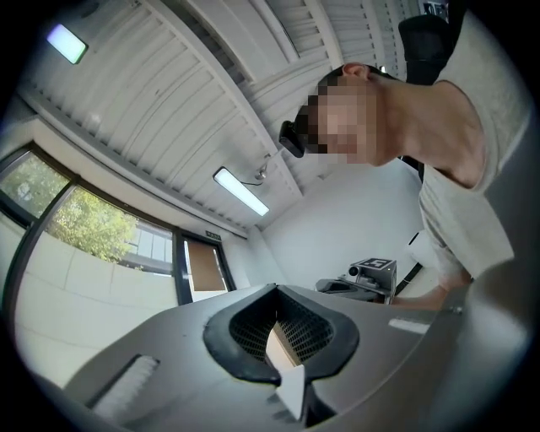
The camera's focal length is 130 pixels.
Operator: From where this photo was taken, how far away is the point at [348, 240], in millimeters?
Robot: about 2017 millimeters
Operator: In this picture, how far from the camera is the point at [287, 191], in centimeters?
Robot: about 270.3 centimeters
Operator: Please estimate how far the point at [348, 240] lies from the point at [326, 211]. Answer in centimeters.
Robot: about 72.4 centimeters
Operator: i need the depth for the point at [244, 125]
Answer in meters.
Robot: about 1.499 meters
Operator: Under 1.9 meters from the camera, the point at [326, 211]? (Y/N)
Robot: N
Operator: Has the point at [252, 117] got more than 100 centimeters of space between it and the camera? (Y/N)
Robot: Y
